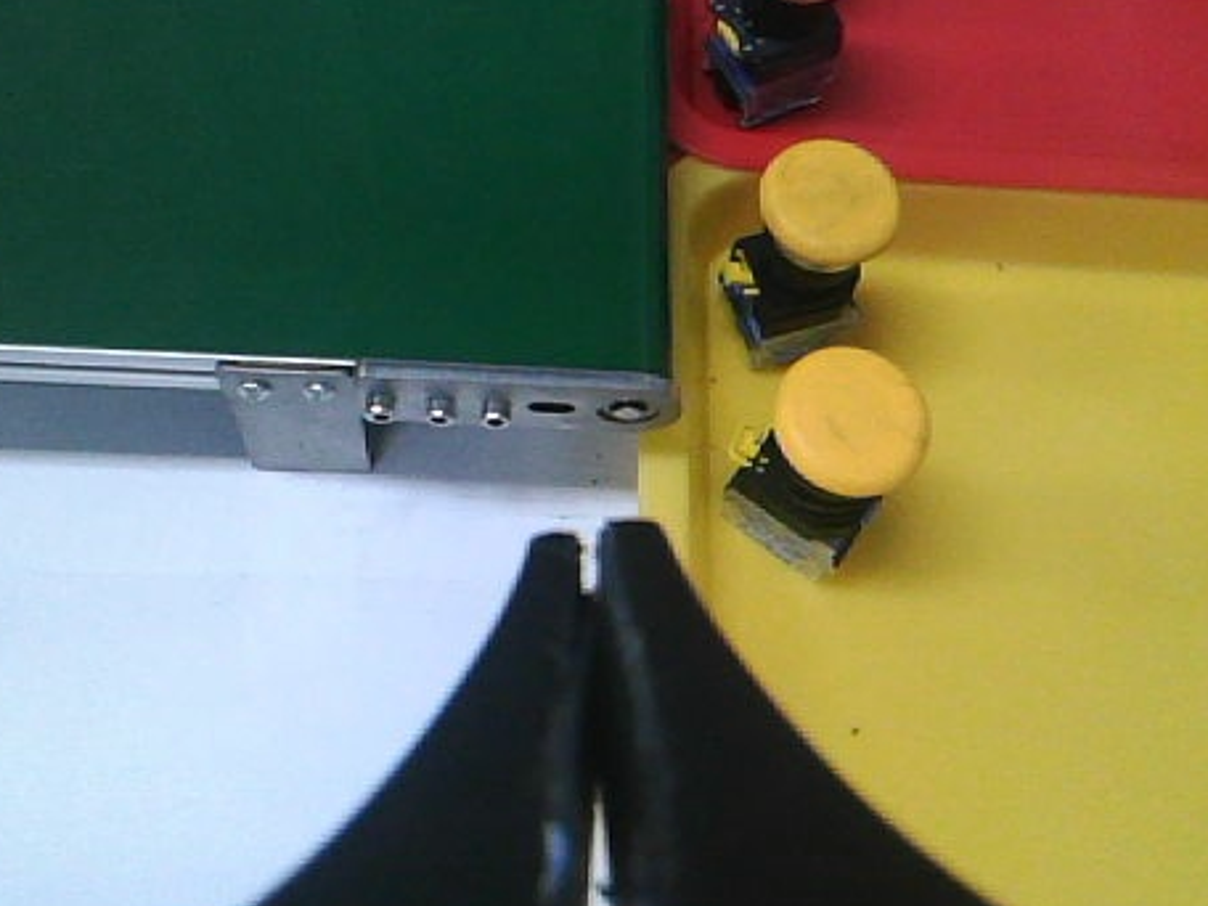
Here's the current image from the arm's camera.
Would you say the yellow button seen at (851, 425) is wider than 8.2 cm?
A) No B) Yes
A
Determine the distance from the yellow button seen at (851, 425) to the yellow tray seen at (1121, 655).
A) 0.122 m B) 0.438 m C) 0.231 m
A
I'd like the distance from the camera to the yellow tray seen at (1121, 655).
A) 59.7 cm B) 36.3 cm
B
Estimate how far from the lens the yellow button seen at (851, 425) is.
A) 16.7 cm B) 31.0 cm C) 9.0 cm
B
